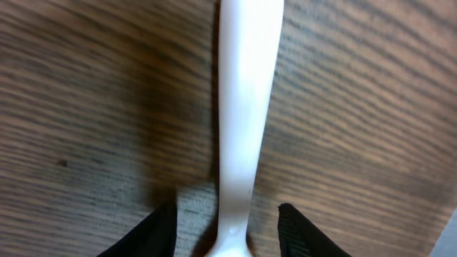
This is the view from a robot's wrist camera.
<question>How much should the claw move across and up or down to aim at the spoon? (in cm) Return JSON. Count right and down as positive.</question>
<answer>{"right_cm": 0.8, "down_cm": -7.2}</answer>
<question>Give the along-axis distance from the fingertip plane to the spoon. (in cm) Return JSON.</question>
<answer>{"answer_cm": 1.5}</answer>
